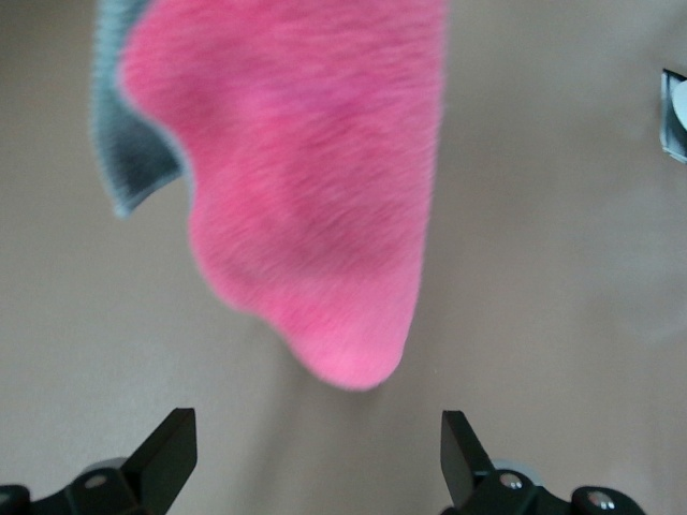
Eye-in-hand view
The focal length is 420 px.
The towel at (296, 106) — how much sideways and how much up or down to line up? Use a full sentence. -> In the wrist camera view, aligning the jaws with the towel at (296, 106) takes a move of 4 mm left and 110 mm up.
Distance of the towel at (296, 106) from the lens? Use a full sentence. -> In camera coordinates, the towel at (296, 106) has a depth of 117 mm.
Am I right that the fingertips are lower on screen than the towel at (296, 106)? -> Yes.
